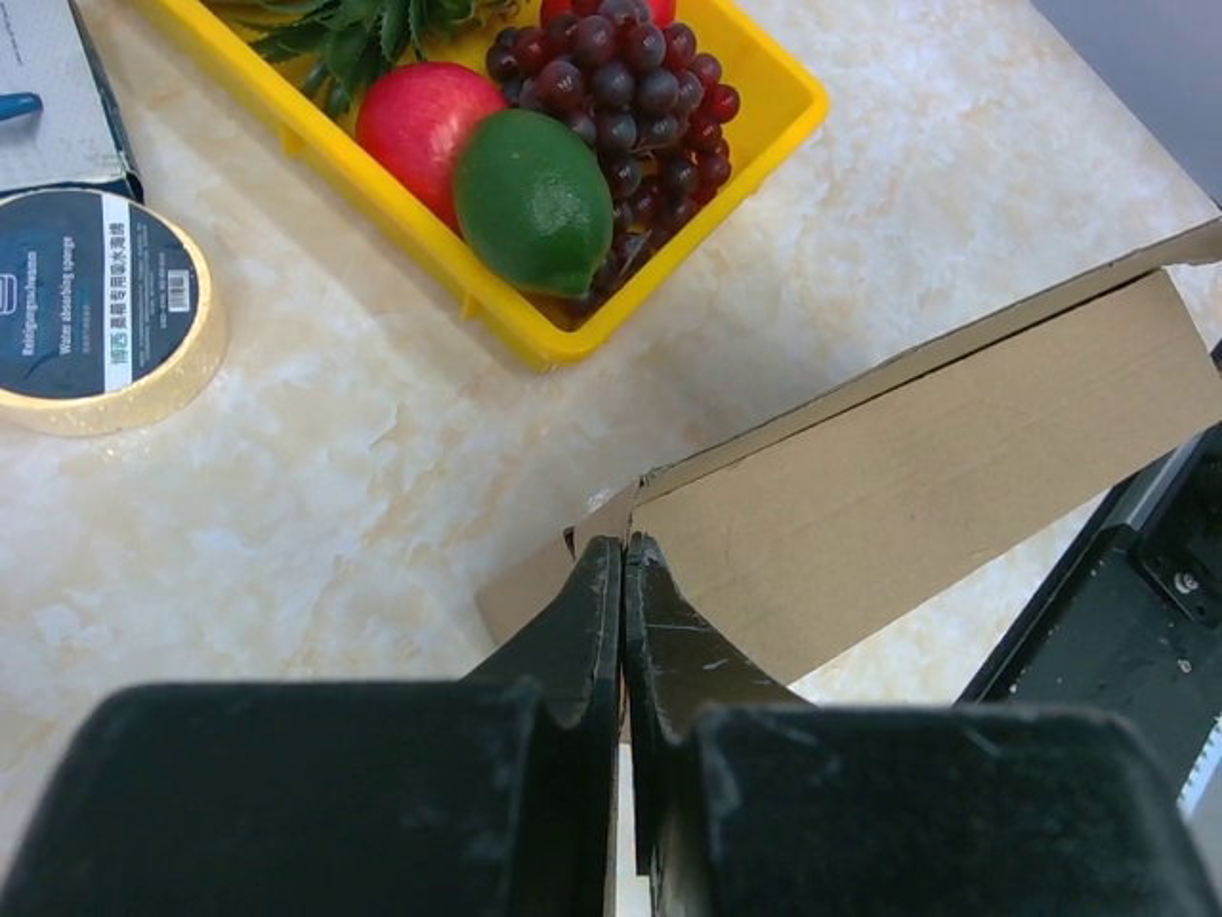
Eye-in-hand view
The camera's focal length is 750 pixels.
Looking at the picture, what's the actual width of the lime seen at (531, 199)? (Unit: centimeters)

7cm

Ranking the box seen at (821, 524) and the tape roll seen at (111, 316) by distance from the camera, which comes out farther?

My answer is the tape roll.

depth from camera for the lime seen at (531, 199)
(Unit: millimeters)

Approximately 301mm.

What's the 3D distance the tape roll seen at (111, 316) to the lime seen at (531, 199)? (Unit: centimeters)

That's roughly 18cm.

